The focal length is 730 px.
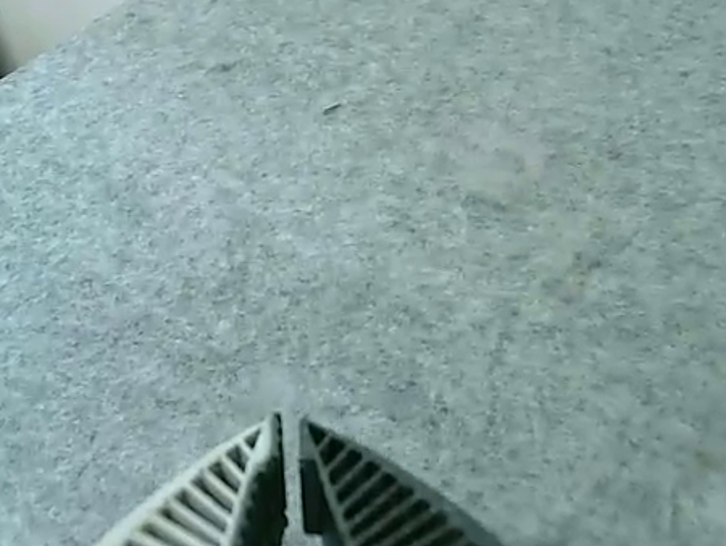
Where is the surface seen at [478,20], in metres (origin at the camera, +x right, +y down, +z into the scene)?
(0.048, -0.106, 0.315)

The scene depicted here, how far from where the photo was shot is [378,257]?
0.777ft

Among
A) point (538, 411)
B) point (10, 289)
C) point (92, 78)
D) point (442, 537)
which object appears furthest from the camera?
point (92, 78)

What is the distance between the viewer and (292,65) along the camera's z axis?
0.31 meters

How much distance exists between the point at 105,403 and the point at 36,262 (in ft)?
0.23

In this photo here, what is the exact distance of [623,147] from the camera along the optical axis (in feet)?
0.84

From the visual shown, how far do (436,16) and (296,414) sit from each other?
0.641ft

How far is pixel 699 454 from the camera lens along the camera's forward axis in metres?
0.18

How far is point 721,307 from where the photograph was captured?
21.1 centimetres

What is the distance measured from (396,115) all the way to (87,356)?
14.2 centimetres

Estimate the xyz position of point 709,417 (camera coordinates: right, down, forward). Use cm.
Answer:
(9.1, 3.8, 19.0)

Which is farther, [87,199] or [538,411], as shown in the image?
[87,199]

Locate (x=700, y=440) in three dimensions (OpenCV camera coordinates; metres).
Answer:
(0.087, 0.043, 0.186)

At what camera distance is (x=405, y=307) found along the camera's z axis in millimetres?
223

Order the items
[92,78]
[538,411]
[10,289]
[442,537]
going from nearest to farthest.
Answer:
[442,537]
[538,411]
[10,289]
[92,78]

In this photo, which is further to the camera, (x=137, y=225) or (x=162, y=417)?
(x=137, y=225)

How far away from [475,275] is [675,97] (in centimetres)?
11.0

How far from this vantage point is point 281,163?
27.1cm

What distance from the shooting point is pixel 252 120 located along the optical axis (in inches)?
11.38

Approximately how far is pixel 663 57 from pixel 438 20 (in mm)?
93

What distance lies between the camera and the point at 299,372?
0.21 meters
